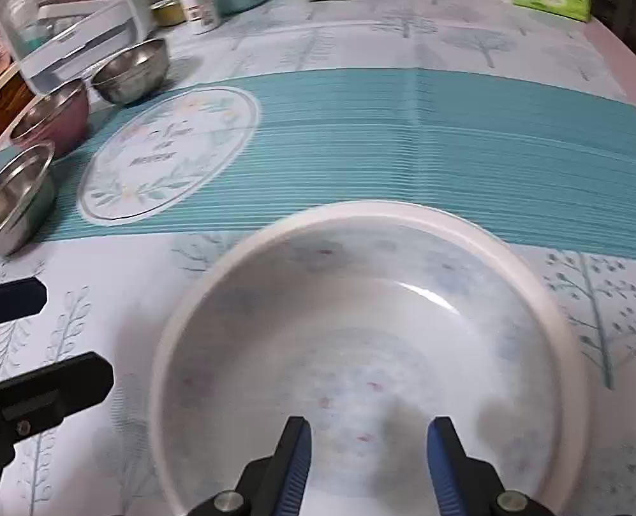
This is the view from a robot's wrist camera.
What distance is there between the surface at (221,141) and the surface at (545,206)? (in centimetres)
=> approximately 27.4cm
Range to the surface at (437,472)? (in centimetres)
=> approximately 9.2cm
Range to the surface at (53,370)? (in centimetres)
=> approximately 9.7cm
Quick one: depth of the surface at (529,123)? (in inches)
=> approximately 11.7in
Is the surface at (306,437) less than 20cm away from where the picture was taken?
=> yes
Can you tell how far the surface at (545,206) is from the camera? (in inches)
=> approximately 9.5in
